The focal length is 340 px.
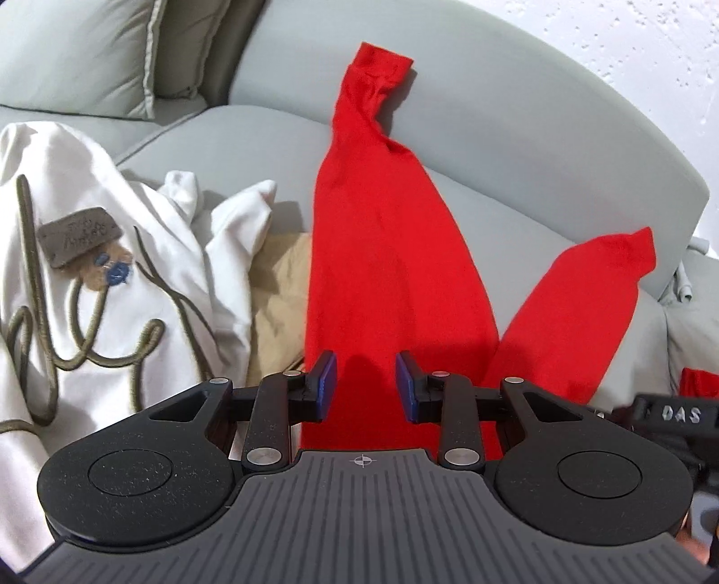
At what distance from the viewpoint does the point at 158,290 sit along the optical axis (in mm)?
143

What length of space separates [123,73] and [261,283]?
1.338 feet

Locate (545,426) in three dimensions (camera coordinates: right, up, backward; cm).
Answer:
(4.2, -3.5, -6.6)

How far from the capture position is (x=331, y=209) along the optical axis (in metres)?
0.293

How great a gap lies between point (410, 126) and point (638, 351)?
0.439 m

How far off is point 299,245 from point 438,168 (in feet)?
0.965

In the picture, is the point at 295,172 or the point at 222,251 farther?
the point at 295,172

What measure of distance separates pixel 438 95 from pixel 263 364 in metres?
0.426

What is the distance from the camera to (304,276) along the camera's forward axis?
234mm

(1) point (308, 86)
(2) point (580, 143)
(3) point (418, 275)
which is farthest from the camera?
(1) point (308, 86)

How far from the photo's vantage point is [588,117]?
0.376m

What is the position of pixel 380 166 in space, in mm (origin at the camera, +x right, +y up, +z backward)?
(16, 131, -377)

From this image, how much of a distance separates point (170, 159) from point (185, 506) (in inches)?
14.93

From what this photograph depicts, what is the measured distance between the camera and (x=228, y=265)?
0.192m

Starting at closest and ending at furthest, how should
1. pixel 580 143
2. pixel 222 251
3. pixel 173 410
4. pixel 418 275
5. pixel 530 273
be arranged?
pixel 173 410
pixel 222 251
pixel 418 275
pixel 530 273
pixel 580 143

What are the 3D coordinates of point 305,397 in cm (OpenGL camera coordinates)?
(-1.8, -3.6, -9.6)

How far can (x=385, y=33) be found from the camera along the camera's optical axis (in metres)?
0.400

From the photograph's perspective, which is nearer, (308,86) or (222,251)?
(222,251)

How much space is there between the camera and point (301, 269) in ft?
0.783

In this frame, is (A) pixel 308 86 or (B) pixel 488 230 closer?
(B) pixel 488 230

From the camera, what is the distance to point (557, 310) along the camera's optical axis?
306 millimetres

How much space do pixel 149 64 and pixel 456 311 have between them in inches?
19.93

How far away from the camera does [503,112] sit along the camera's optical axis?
1.344 feet
